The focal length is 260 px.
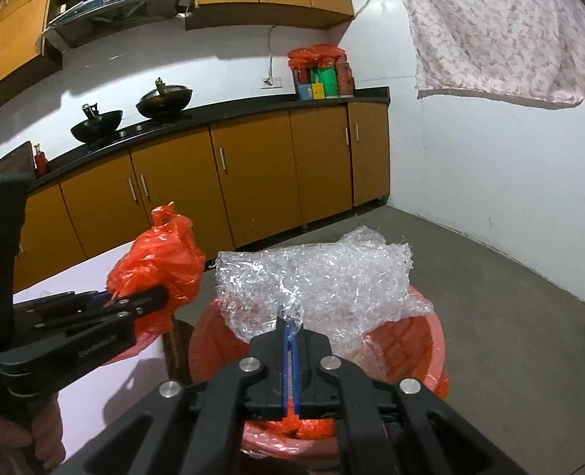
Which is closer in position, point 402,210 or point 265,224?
point 265,224

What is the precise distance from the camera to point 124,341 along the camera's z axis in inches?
3.87

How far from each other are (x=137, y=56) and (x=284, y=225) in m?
1.44

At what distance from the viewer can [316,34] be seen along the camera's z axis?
152.7cm

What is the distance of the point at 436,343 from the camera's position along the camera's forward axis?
203 mm

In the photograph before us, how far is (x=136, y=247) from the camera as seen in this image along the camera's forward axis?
0.17 m

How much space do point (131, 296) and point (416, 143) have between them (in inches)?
62.24

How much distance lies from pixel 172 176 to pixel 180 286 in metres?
0.99

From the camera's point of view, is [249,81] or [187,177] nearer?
[187,177]

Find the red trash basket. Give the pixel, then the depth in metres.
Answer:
(427, 337), 0.225 metres

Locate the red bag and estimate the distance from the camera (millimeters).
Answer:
(160,262), 168 millimeters

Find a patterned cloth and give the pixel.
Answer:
(510, 38)

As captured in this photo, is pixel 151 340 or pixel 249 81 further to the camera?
pixel 249 81

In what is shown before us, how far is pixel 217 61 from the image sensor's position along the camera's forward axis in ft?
4.37

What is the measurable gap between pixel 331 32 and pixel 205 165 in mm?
1518

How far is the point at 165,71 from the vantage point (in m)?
1.20

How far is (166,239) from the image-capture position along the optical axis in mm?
182

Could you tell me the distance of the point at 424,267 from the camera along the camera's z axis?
1.06 meters

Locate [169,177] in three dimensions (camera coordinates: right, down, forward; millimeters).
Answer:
(-530, -266, 1003)

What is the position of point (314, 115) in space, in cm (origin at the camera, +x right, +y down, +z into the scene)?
(11.8, -63.3, 122.1)
